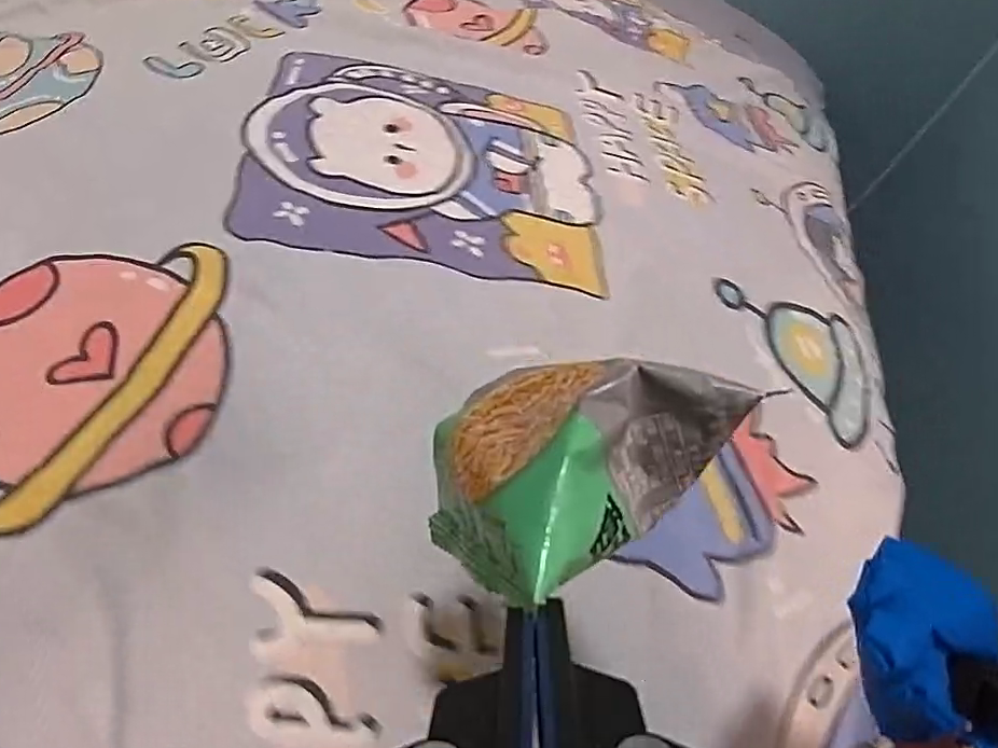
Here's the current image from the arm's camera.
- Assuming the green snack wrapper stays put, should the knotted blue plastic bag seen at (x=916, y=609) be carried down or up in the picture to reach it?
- Up
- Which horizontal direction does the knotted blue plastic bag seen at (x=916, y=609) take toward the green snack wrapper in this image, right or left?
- Left
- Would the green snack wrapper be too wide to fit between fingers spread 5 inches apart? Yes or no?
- No
